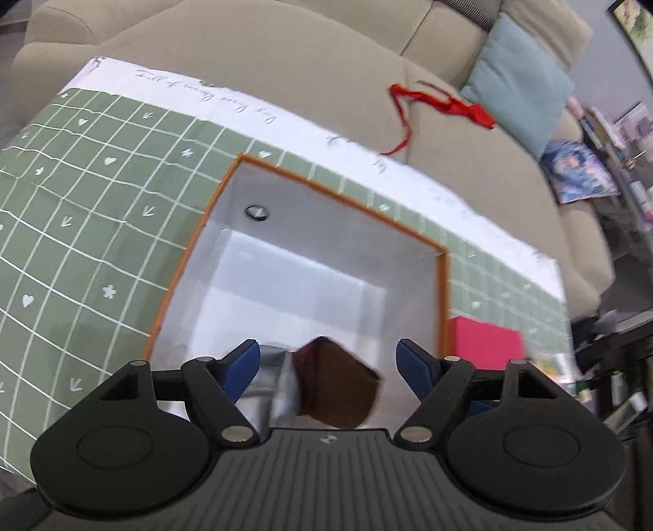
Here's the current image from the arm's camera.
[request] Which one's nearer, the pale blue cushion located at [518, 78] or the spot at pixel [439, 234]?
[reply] the spot at pixel [439, 234]
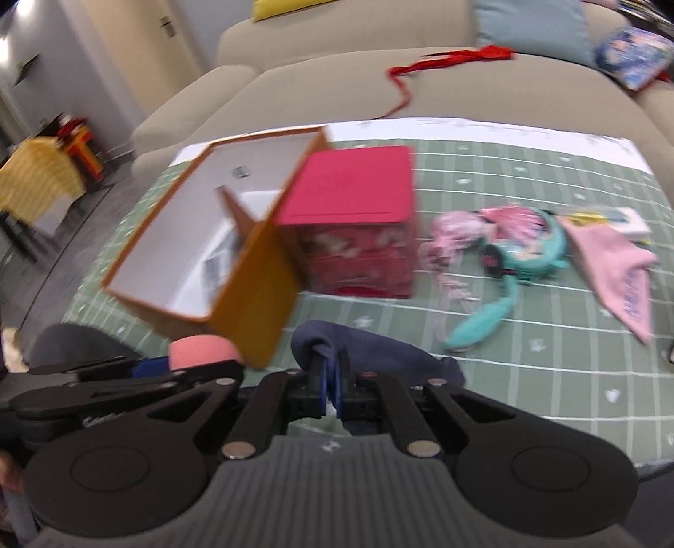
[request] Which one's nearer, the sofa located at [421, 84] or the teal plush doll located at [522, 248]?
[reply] the teal plush doll
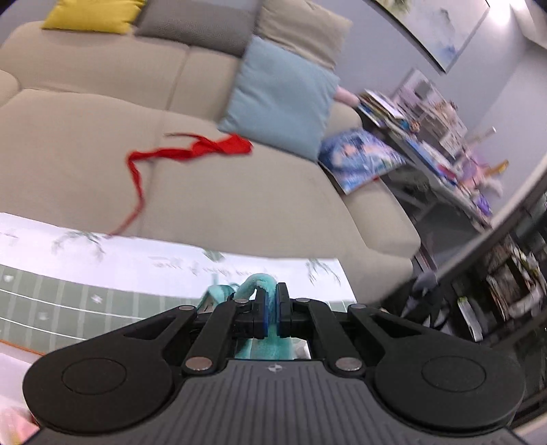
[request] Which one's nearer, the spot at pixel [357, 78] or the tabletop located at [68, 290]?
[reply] the tabletop located at [68, 290]
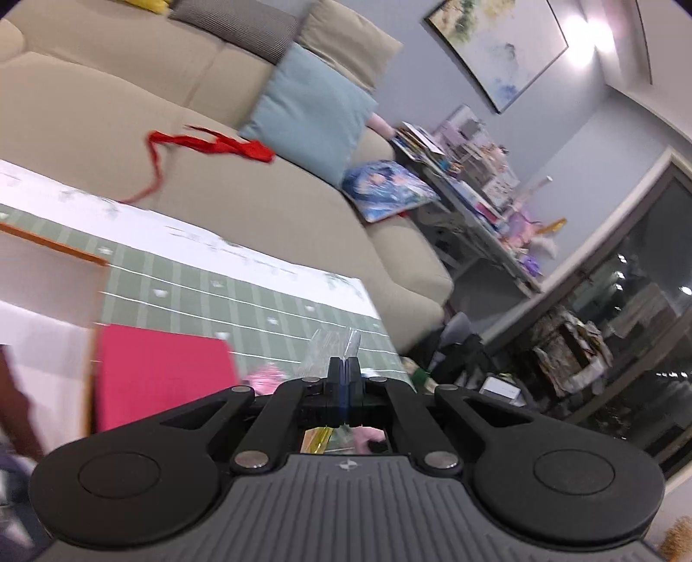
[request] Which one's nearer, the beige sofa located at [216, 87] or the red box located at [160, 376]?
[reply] the red box
